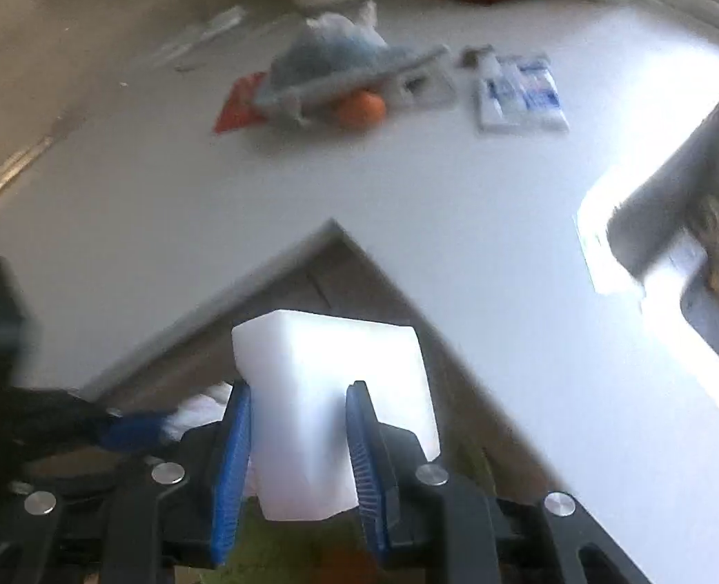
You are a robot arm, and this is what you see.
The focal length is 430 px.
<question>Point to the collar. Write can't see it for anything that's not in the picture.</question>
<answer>can't see it</answer>
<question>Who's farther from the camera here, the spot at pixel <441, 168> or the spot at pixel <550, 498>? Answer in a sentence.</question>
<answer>It's the spot at pixel <441, 168>.</answer>
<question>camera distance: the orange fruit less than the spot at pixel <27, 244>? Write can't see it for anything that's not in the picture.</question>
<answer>Yes.</answer>
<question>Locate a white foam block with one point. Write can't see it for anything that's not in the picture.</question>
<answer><335, 386></answer>
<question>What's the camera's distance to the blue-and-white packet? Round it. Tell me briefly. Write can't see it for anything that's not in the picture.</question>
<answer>Roughly 31 centimeters from the viewpoint.</answer>
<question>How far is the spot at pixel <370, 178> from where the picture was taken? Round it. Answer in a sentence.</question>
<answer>The spot at pixel <370, 178> sits about 29 centimeters away.</answer>
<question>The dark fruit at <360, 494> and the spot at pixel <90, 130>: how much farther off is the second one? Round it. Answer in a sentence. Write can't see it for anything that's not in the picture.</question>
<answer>can't see it</answer>
